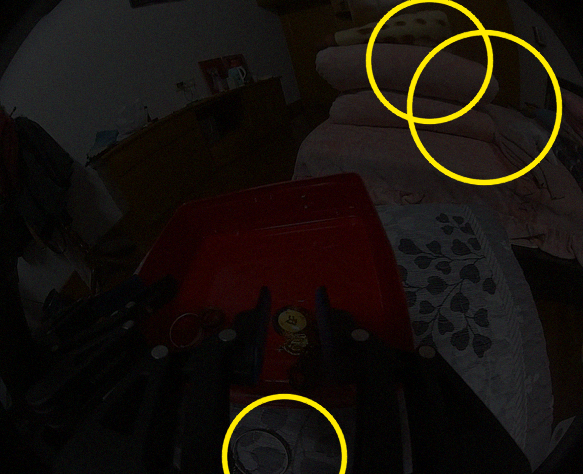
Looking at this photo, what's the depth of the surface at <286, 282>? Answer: 24.0 cm
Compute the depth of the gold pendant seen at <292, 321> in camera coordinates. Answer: 19.3 cm
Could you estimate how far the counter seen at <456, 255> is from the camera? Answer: 20.5 cm
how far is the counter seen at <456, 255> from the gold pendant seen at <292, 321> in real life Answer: 19.4 cm
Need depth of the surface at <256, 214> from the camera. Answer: 29.4 cm
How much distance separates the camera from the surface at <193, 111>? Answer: 137.9 cm
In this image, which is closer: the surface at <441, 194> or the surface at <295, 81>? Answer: the surface at <441, 194>
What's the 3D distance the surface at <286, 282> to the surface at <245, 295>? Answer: 4.8 cm
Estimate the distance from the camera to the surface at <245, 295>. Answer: 23.7 cm
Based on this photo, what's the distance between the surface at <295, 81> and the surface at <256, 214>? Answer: 386.5 cm
